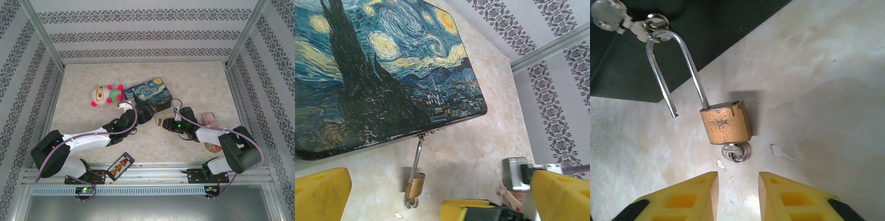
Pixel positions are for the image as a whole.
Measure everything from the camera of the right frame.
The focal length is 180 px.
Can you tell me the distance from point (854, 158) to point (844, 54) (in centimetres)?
5.2

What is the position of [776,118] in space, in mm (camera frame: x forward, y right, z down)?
(113, 24, 4)

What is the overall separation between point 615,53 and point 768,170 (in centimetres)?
12.7

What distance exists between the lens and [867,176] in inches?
3.19

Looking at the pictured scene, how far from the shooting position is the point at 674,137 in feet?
0.62

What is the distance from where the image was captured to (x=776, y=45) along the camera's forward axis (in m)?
0.12

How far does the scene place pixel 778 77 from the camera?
0.373 feet

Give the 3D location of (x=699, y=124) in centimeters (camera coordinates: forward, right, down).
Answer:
(16.2, -3.4, 1.1)

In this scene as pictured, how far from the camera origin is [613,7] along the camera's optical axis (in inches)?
3.38

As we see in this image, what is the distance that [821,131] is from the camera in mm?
95

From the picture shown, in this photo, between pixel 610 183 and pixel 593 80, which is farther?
pixel 610 183

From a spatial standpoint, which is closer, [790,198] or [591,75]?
[790,198]

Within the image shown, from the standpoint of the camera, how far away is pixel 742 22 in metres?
0.12

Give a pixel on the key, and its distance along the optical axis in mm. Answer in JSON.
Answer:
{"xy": [735, 152], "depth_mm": 126}

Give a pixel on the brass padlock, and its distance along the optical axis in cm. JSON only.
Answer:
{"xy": [725, 126], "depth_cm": 11.5}

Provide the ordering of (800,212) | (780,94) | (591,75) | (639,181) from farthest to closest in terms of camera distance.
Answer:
(639,181), (591,75), (780,94), (800,212)

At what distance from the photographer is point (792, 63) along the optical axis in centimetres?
10.8

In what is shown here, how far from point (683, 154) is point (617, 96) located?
8.4 cm

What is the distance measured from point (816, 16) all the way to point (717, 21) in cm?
6.0
